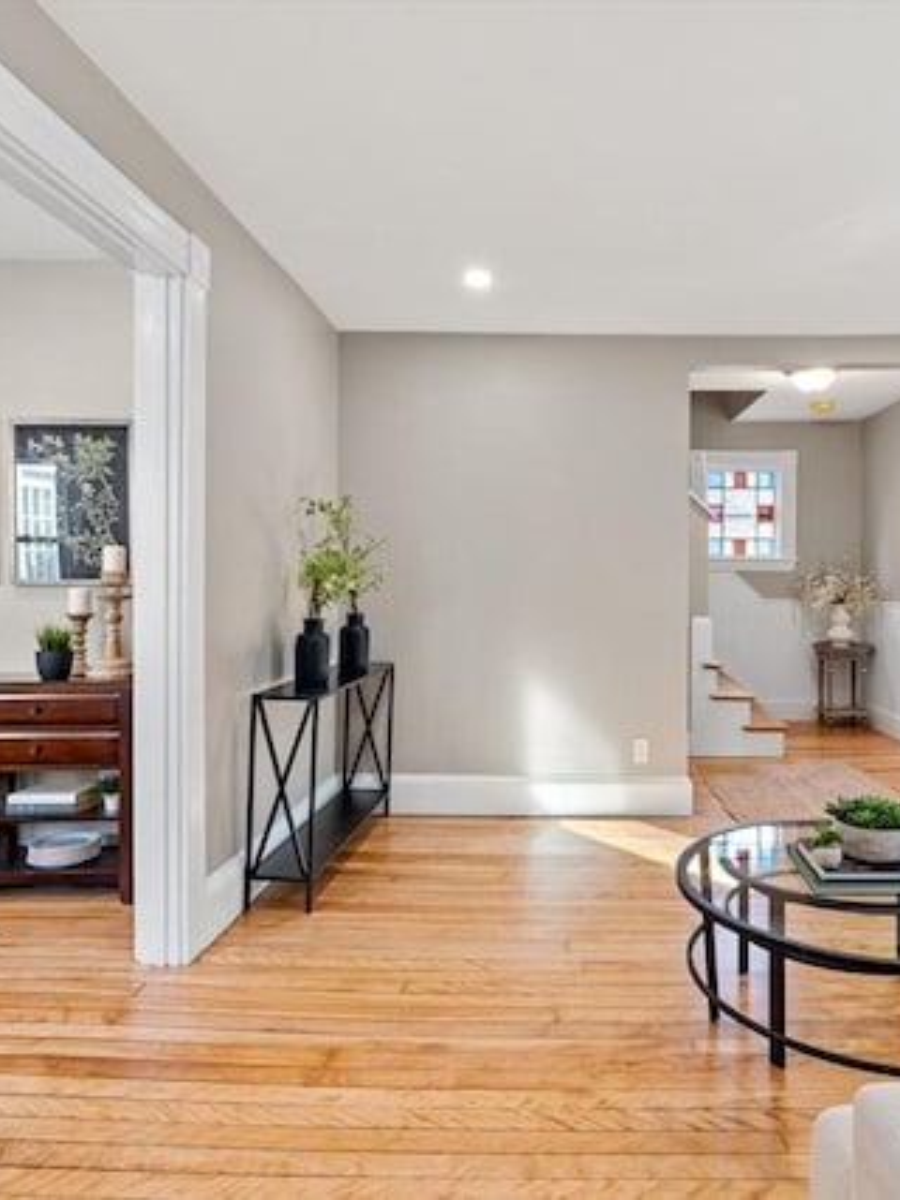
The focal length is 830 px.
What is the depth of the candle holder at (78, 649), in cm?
308.0
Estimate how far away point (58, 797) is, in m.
2.980
